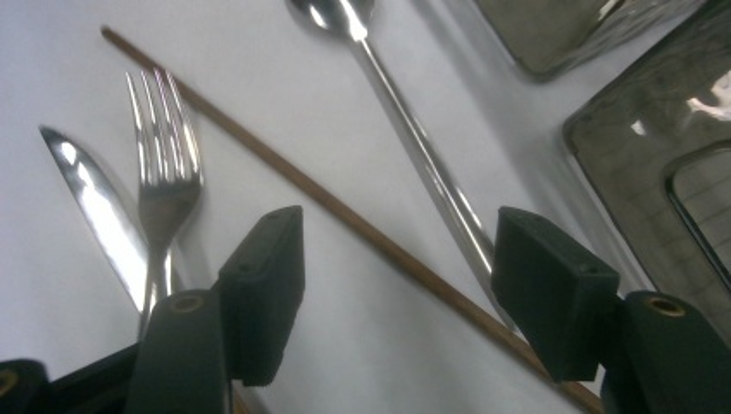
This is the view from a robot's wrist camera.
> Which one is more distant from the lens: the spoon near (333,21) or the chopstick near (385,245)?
spoon
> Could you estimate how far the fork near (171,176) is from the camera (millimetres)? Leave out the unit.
145
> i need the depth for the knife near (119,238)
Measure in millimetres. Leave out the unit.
139
